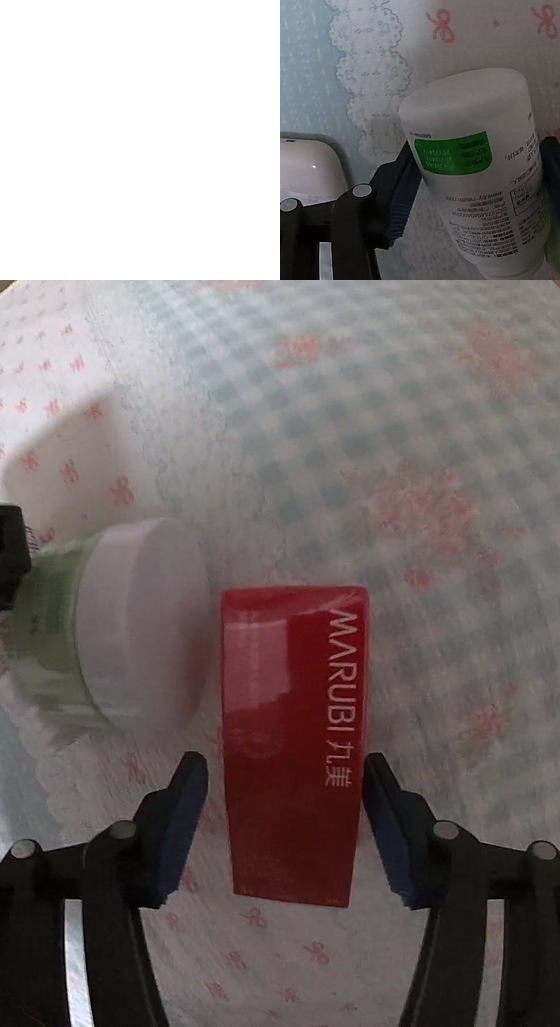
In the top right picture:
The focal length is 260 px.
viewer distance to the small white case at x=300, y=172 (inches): 5.3
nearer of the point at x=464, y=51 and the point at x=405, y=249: point at x=464, y=51
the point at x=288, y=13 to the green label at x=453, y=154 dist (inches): 4.1
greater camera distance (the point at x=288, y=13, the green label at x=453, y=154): point at x=288, y=13
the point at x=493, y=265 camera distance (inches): 4.2
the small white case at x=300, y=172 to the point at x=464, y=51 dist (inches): 4.2
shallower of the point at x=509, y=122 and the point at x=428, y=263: point at x=509, y=122
